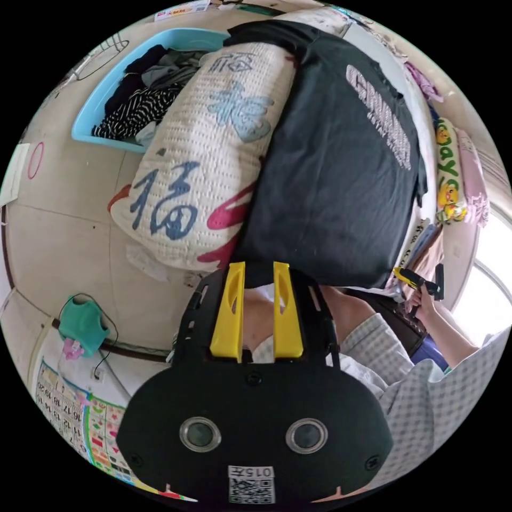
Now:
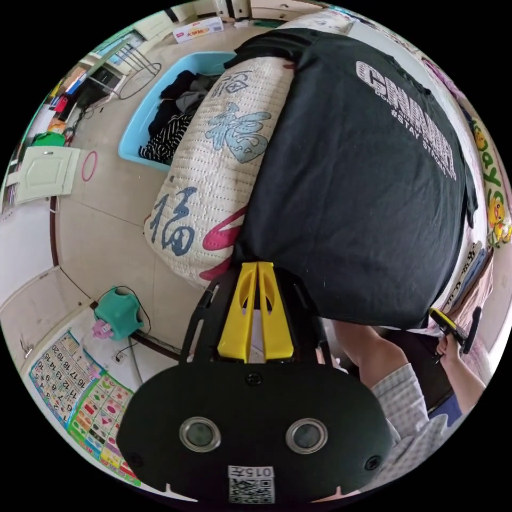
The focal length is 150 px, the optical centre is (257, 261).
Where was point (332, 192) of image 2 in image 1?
[322, 177]
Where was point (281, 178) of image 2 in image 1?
[286, 162]
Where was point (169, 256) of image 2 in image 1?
[161, 242]
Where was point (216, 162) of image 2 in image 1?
[219, 138]
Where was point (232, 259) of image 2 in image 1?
[240, 237]
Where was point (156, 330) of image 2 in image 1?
[123, 334]
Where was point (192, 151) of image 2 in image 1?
[192, 123]
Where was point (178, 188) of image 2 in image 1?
[174, 161]
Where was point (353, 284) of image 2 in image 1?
[334, 251]
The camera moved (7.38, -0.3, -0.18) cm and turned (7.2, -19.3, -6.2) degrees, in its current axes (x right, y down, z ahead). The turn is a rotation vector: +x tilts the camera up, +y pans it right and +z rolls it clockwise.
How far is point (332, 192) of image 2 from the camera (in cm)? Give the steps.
Match in image 1: (322, 177)
Lens distortion: too large to triangulate
Depth by eye: about 15.8 cm
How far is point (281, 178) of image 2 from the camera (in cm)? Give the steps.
Match in image 1: (286, 162)
Lens distortion: too large to triangulate
Depth by eye: about 15.2 cm
